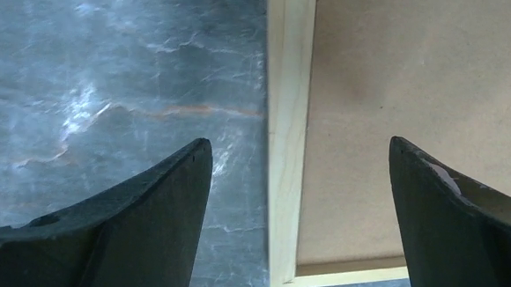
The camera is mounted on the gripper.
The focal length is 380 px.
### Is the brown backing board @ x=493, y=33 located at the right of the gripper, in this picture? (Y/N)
Y

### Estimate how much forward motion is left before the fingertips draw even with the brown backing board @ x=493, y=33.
Approximately 3.9 centimeters

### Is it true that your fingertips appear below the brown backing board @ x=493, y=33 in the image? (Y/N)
Y

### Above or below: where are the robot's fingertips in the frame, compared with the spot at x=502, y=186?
Above

